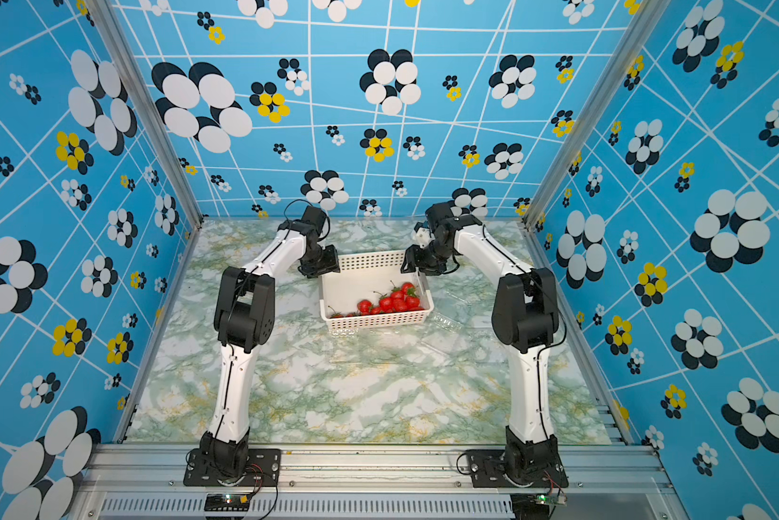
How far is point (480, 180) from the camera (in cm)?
112.9
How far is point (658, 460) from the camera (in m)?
0.762
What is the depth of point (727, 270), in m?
0.627
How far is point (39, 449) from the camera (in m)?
0.645
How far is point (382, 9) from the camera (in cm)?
78.7
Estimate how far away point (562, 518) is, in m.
0.685
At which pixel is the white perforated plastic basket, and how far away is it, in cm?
(368, 289), 104.6 cm
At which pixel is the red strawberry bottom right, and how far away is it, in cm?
(412, 303), 98.5 cm
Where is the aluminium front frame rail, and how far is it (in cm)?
(136, 481), 74.7 cm
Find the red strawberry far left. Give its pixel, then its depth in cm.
(364, 305), 97.5 cm
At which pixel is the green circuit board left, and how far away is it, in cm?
(212, 503), 72.9 cm
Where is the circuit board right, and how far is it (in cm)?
(526, 505), 71.5 cm
